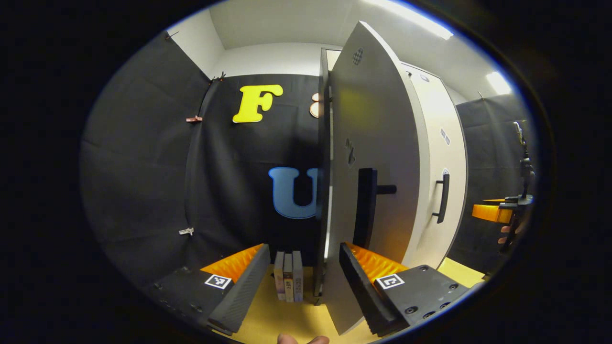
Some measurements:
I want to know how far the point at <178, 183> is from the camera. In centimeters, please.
Close to 57.2 cm.
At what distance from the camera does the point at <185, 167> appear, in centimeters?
Roughly 63.0 cm from the viewpoint.
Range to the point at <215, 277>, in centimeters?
Close to 6.3 cm.
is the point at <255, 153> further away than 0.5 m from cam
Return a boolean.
true
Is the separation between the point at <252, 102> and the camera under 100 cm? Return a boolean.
true
